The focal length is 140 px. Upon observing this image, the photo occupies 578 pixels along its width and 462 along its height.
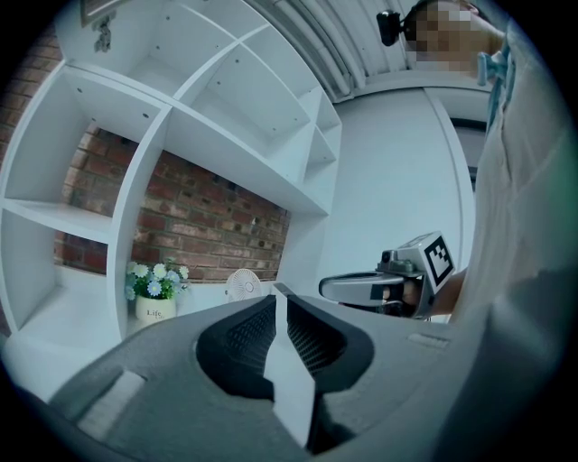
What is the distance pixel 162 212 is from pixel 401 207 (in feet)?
4.037

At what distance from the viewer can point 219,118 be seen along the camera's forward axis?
422 millimetres

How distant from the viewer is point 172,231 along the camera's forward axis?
418mm

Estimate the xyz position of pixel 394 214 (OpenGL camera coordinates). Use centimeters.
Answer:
(69.5, 9.7, -74.4)

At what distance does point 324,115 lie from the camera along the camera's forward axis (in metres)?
0.691

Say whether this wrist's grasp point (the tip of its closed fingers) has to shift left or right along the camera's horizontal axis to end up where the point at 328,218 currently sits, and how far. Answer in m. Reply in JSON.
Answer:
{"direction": "right", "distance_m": 0.206}

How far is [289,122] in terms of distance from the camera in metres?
0.509

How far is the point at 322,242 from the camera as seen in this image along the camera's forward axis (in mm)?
669

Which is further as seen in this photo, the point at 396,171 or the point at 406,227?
the point at 396,171

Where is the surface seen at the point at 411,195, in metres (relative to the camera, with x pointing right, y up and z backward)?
(0.806, 0.219, -0.686)

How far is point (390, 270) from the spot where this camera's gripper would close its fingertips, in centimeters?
15.6

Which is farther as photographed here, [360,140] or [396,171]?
[360,140]

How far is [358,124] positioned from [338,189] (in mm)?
709

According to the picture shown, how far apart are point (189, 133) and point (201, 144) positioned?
0.156ft

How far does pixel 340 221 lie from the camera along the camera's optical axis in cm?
97.1

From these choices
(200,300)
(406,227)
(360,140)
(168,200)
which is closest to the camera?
(168,200)

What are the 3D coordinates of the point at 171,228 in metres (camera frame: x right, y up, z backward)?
(-0.424, 0.002, -0.415)

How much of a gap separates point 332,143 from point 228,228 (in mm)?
781

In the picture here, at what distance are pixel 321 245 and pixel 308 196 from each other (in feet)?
0.924

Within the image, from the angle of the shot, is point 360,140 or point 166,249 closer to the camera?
point 166,249

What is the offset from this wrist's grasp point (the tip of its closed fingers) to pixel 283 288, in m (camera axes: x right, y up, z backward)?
(-0.026, -0.266, -0.590)

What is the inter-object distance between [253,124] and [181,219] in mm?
529

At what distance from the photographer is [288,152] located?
51.8 cm

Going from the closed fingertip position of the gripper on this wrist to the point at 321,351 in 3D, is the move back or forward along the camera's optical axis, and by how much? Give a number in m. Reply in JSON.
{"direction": "back", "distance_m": 0.044}

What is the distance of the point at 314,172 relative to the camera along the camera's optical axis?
0.766m

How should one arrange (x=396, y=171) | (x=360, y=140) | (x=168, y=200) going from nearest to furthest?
(x=168, y=200)
(x=396, y=171)
(x=360, y=140)

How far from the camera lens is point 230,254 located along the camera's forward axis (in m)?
0.623
